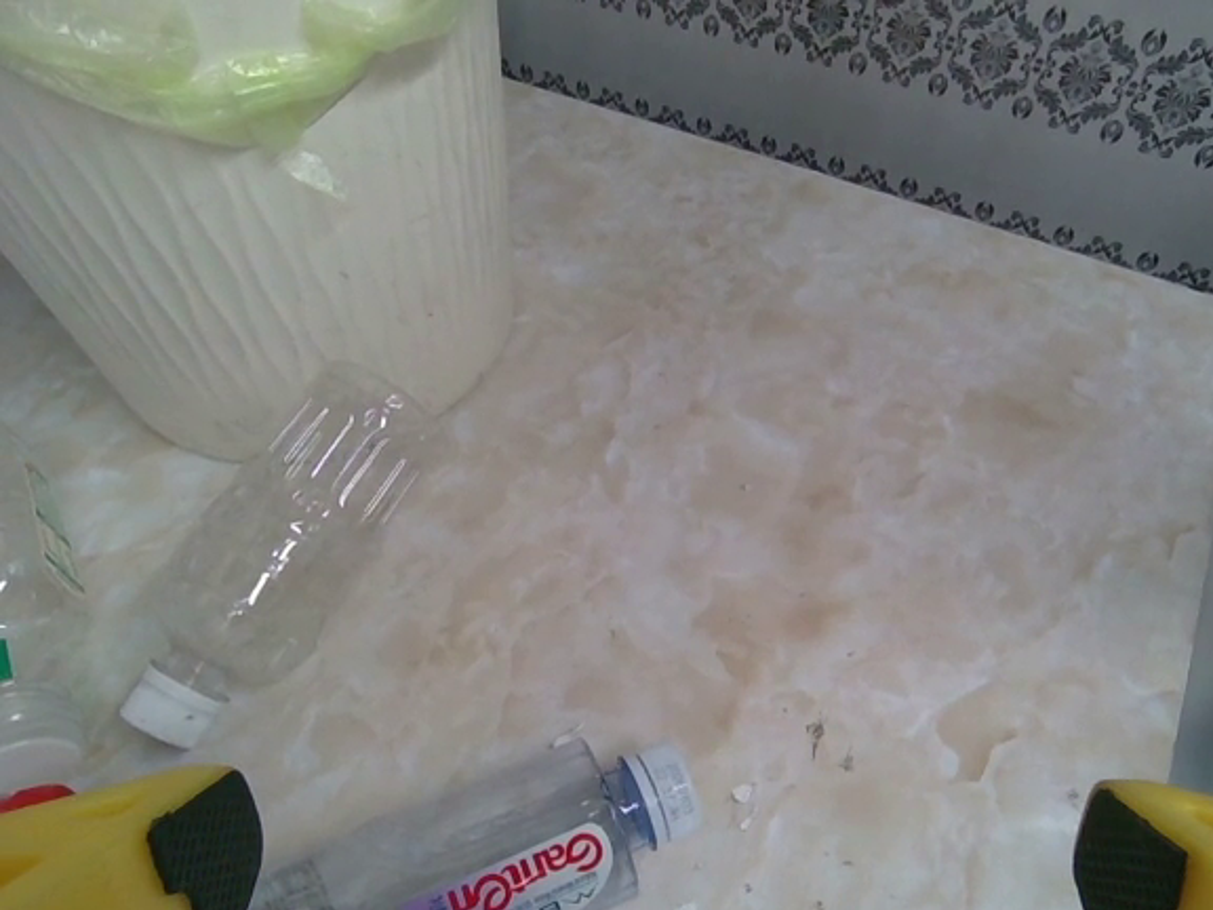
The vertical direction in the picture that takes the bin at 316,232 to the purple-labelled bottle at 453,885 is down.
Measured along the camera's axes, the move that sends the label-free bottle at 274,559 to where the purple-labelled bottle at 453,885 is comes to 9.2 centimetres right, 9.3 centimetres down and 8.2 centimetres back.
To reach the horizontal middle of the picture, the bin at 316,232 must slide right.
